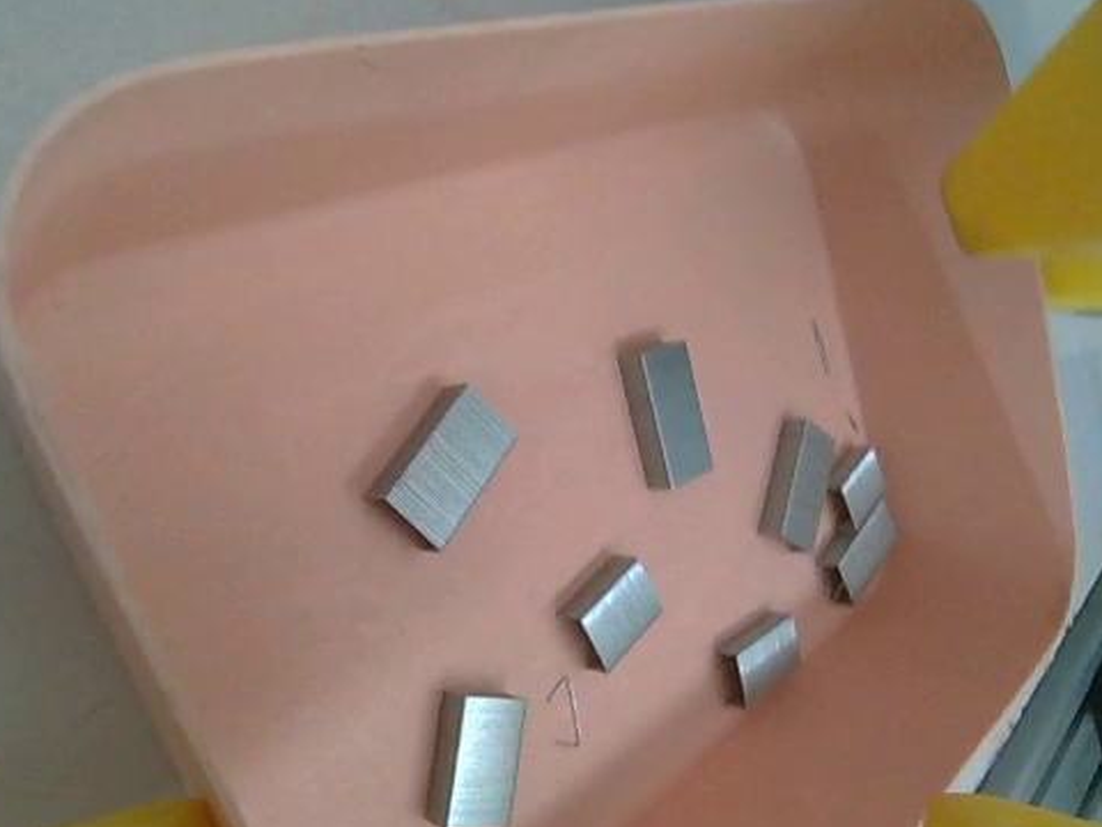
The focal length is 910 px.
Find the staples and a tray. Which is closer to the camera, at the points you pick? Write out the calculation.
Staples: pixel (673, 410), depth ~ 16.5 cm
Tray: pixel (283, 256), depth ~ 12.0 cm
Comparison: 12.0 < 16.5
Answer: tray
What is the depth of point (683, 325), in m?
0.172
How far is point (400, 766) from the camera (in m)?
0.131
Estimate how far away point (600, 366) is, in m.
0.158
